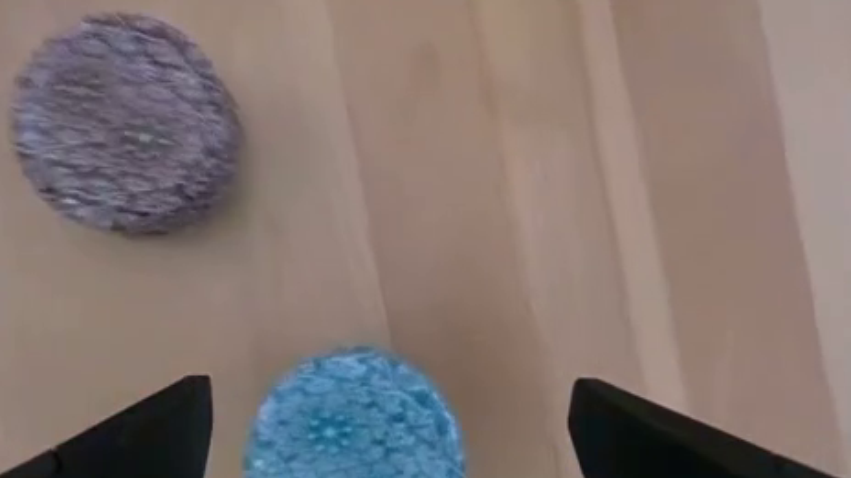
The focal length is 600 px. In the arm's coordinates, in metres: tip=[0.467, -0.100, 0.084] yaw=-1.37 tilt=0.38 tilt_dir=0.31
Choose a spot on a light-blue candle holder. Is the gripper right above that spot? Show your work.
Light-blue candle holder: at (354, 456)
Going straight down, the gripper lands at: (389, 374)
Offset right in the image ≈ -0.010 m
Offset up in the image ≈ -0.023 m
Image right, in the arm's axes = (cos(yaw), sin(yaw)) = (cos(-1.37), sin(-1.37)) = (0.199, -0.980)
Image up, in the arm's axes = (-sin(yaw), cos(yaw)) = (0.980, 0.199)
Move = offset right * image right + offset up * image up = -0.010 * (0.199, -0.980) + (-0.023) * (0.980, 0.199) = (-0.025, 0.005) m
Target = tip + move = (0.467, -0.100) + (-0.025, 0.005) = (0.442, -0.095) m
Distance to move = sqrt((-0.025)^2 + 0.005^2) = 0.025 m
Lined up (within 0.02 m)? 0.025 >= 0.02, so no
